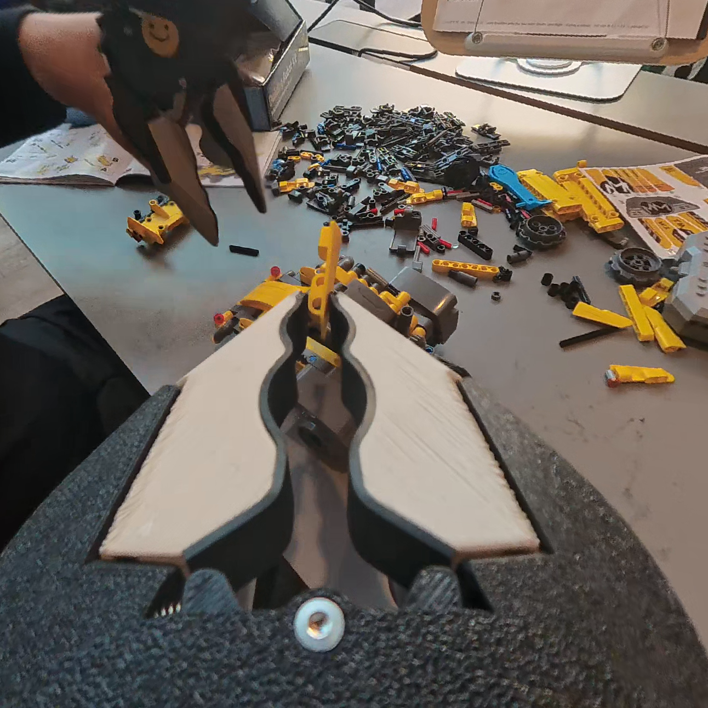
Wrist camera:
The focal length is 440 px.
Operator: Camera distance of the spot at x=280, y=5? Measure in mm. Just the number.
Robot: 568
Operator: Depth to the spot at x=310, y=536, please. Measure in mm. Just the number.
Robot: 261
Operator: is the spot at x=512, y=358 further away than 500 millimetres from cam
Yes or no?
Robot: No
Operator: What's the distance from my viewpoint to the spot at x=34, y=78? Measure in mm. Just the number.
Robot: 294
Operator: In the actual world, the spot at x=512, y=358 is how far from the spot at x=67, y=358? Measure in mm. Just the number.
Robot: 432
Operator: Camera-to-spot at x=114, y=99 range? Measure in mm. Just the number.
Robot: 272
Operator: Give the depth of the spot at x=7, y=272 relative to the camera. Measure in mm. Just the number.
Robot: 1451
Operator: Compute the depth of the spot at x=67, y=358 in camera coordinates. Measure in mm. Just the number.
Robot: 443
